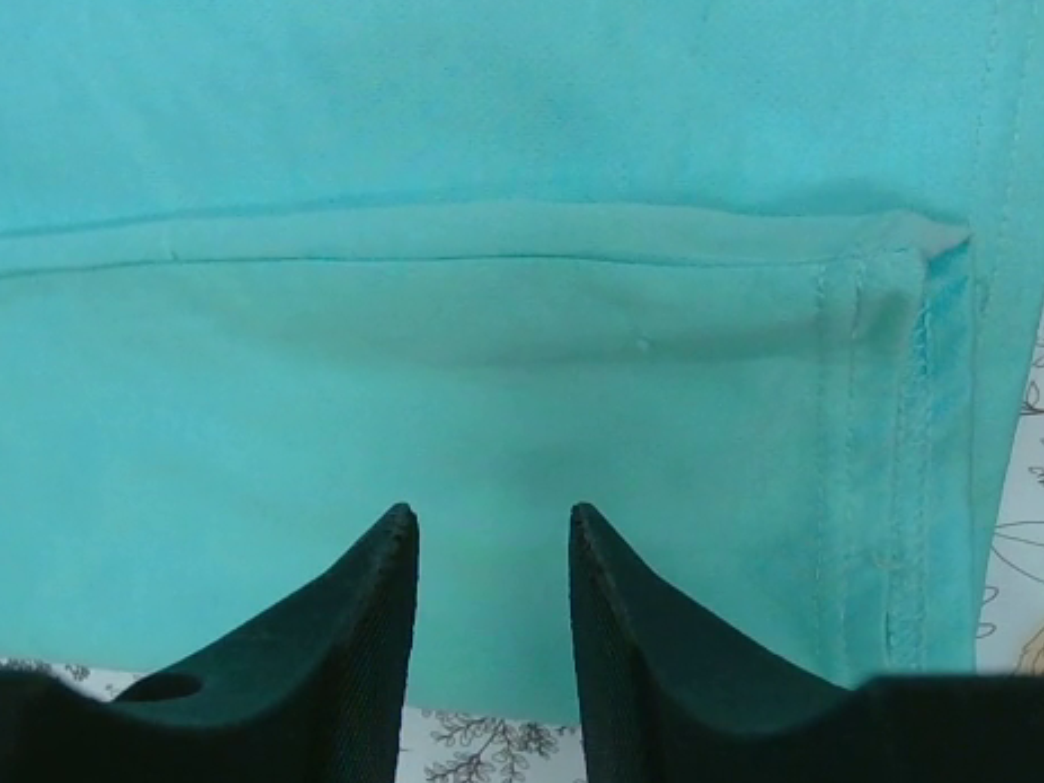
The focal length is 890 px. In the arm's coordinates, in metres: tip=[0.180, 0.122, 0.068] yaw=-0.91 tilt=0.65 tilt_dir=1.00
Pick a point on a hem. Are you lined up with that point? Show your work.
Hem: pixel (454, 256)
Spot straight below the gripper: (557, 431)
Offset right in the image ≈ -0.024 m
Offset up in the image ≈ 0.040 m
Image right, in the arm's axes = (cos(yaw), sin(yaw)) = (cos(-0.91), sin(-0.91)) = (0.614, -0.790)
Image up, in the arm's axes = (-sin(yaw), cos(yaw)) = (0.790, 0.614)
Move = offset right · image right + offset up · image up = -0.024 · (0.614, -0.790) + 0.040 · (0.790, 0.614) = (0.017, 0.044) m
Target = tip + move = (0.180, 0.122) + (0.017, 0.044) = (0.197, 0.166) m
Distance to move = √(0.017² + 0.044²) = 0.047 m
Lined up (within 0.02 m)? 0.047 ≥ 0.02, so no
